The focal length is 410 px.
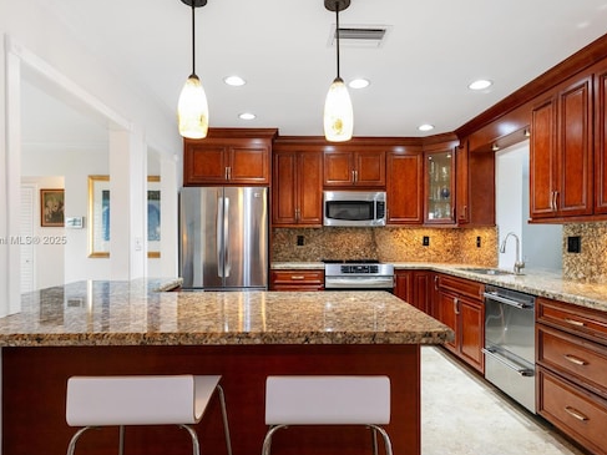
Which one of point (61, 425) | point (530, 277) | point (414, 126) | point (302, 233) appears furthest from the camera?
point (302, 233)

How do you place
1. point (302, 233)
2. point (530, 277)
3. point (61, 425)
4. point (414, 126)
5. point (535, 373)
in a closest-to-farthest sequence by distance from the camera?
point (61, 425)
point (535, 373)
point (530, 277)
point (414, 126)
point (302, 233)

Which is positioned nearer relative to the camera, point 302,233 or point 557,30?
point 557,30

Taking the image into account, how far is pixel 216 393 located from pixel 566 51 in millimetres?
2653

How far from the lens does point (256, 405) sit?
1564 mm

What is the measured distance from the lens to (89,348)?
1.54 meters

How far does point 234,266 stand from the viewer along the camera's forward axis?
3.84 meters

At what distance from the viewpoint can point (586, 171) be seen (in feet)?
8.06

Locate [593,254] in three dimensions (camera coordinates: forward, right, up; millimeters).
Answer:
(2758, 1959, -187)

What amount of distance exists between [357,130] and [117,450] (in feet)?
11.5

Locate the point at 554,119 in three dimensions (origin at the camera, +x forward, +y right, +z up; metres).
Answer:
(2.76, 1.67, 0.72)

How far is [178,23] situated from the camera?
2.12m

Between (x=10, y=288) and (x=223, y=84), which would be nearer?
(x=10, y=288)

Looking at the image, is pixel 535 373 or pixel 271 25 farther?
pixel 535 373

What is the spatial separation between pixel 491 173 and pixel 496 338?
6.01 feet

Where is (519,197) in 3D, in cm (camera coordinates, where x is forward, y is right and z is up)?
(406, 213, 29)

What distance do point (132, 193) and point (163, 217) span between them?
41.7 inches

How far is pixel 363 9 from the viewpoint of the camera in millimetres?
2000

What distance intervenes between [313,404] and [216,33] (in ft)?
6.29

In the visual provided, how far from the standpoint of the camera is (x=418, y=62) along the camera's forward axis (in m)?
2.60

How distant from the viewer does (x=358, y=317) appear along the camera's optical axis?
149 centimetres

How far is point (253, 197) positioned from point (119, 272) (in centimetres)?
148

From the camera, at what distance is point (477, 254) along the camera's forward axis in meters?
4.37
